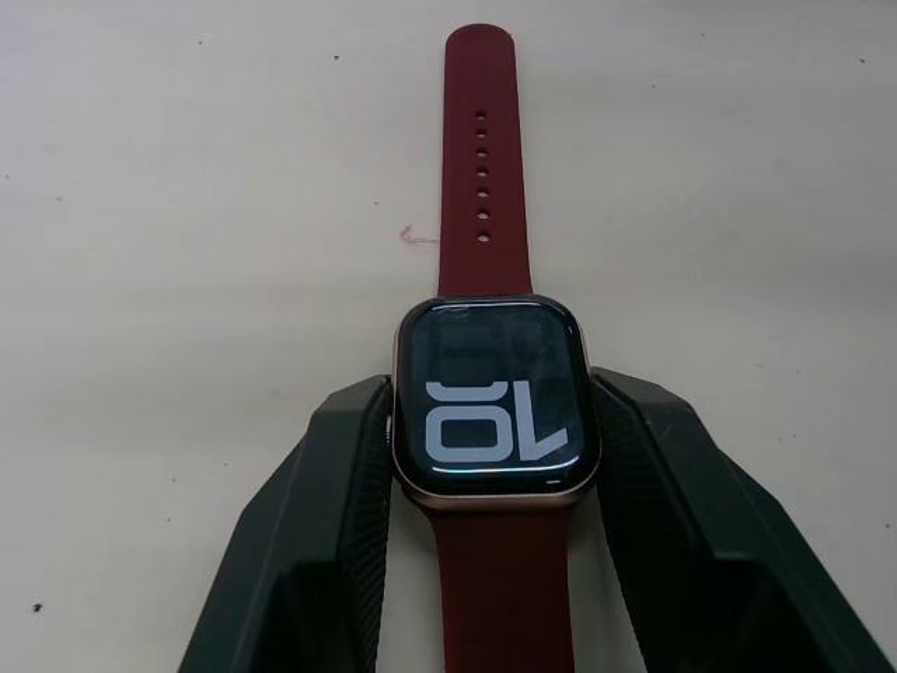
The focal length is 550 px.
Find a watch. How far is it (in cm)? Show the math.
Pixel: (492, 407)
Endpoints: (397, 349), (585, 349)
Apparent span = 585 - 397 = 188 px
True span ~ 3.3 cm
Depth = focal length * true span / apparent span = 550 * 3.3 / 188 = 9.7 cm
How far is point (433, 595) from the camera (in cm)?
9.0
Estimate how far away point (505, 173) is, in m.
0.126
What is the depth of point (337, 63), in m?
0.155
